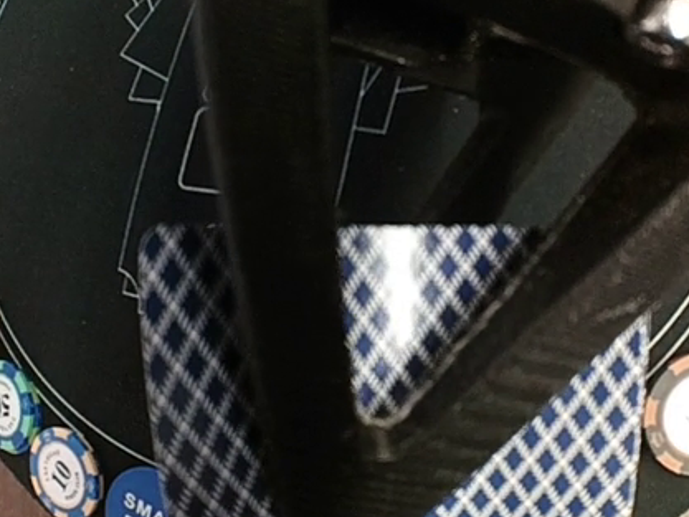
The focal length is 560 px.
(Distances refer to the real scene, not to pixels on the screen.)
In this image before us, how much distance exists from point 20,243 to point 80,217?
40 mm

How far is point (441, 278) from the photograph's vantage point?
6.0cm

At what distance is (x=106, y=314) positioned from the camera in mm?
211

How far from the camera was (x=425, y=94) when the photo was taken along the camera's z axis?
0.610 feet

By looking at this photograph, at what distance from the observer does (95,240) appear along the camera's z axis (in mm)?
218

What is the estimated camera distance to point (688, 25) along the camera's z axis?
35 mm

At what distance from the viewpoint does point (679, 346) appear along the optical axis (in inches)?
5.95

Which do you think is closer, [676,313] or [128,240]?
[676,313]

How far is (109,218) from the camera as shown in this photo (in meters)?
0.22

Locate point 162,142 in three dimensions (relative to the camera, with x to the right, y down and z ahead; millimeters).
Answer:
(-74, -46, 214)

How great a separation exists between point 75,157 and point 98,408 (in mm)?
108

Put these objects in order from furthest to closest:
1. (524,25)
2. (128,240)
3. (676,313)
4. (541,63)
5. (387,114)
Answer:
(128,240) → (387,114) → (676,313) → (541,63) → (524,25)

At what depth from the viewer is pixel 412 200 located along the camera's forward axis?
182mm

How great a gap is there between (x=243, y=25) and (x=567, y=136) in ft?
0.52

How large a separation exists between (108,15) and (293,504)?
0.25 metres

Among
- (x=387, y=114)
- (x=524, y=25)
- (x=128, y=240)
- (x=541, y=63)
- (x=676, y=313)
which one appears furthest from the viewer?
(x=128, y=240)

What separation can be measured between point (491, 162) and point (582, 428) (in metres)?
0.06

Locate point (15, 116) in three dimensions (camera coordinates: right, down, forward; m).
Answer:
(-0.170, -0.069, 0.246)

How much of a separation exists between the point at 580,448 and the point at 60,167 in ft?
0.79

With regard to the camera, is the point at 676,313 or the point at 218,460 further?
the point at 676,313

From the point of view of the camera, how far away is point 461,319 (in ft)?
0.20

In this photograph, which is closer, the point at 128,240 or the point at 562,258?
the point at 562,258

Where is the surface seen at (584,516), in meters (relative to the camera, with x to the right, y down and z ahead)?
(0.028, 0.032, 0.059)
